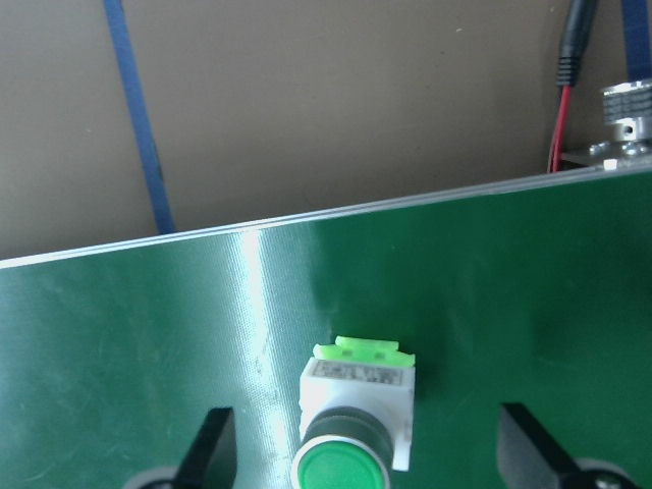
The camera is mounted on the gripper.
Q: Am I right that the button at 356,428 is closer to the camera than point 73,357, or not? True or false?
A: true
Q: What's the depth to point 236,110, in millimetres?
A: 246 millimetres
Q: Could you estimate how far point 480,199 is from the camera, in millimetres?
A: 166 millimetres
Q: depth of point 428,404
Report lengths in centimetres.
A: 18.5 centimetres
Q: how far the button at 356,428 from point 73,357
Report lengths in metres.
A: 0.142 metres
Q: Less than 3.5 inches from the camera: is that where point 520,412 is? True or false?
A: false
